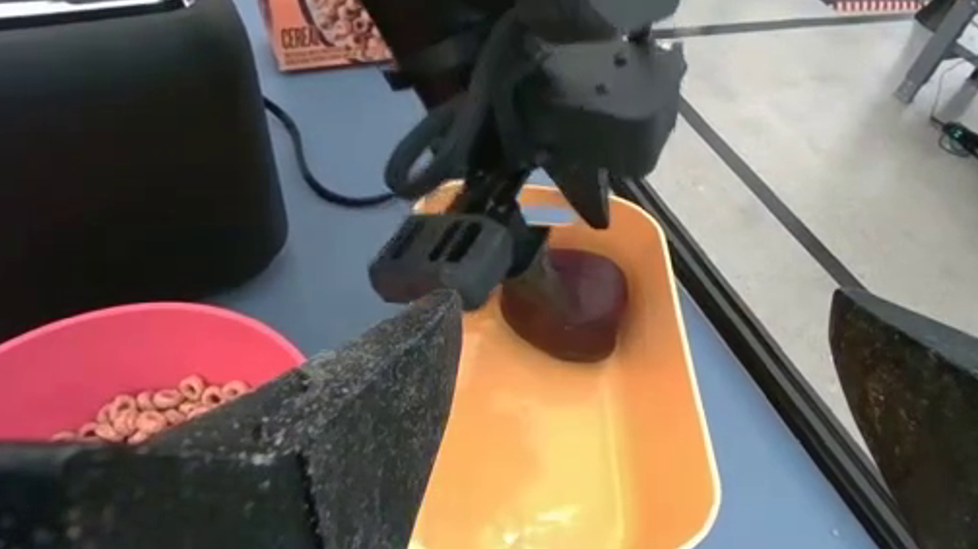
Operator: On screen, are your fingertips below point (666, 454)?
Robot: No.
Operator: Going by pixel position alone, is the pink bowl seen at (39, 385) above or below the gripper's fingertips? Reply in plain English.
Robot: In the photo, the pink bowl seen at (39, 385) is below the gripper's fingertips.
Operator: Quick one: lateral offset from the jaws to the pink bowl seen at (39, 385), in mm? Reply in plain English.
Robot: Probably 230 mm to the left.
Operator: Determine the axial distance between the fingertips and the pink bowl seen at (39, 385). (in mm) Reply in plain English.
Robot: 113 mm.
